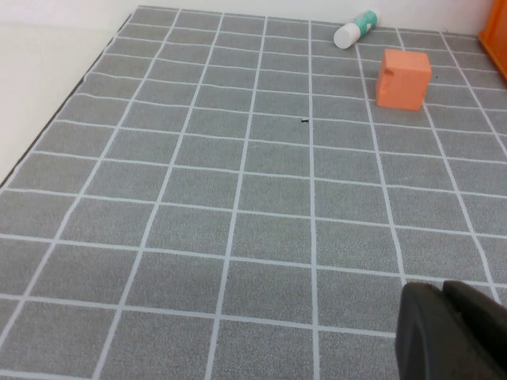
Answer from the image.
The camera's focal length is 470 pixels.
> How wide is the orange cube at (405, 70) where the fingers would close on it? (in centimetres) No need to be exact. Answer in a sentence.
To fit around the orange cube at (405, 70), the fingers should spread 4 cm.
